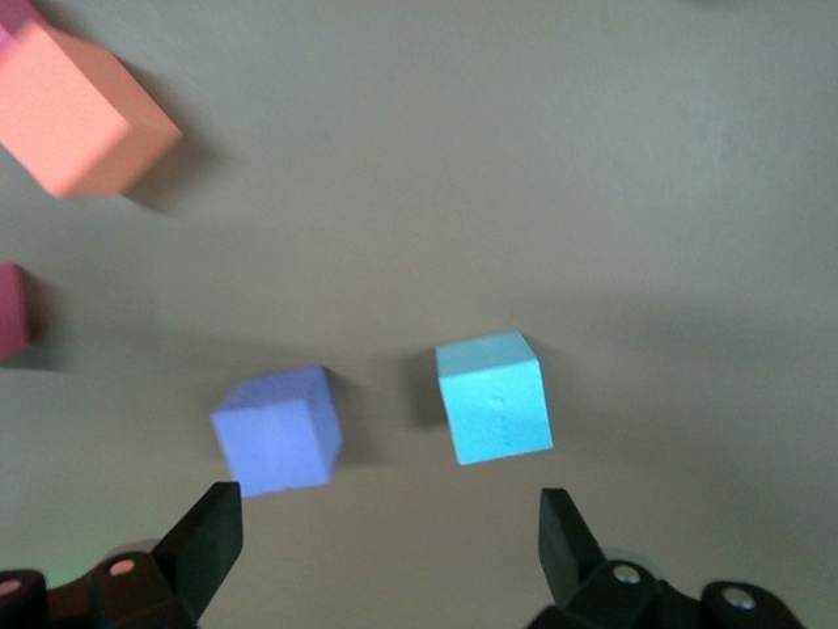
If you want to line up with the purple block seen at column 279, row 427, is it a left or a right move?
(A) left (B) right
(A) left
